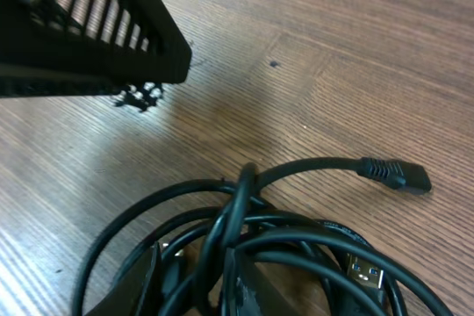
The span of the plug at (402, 175) along its longest direction is 1.5 inches.
The plug at (402, 175) lies at roughly 5.5 inches from the camera.
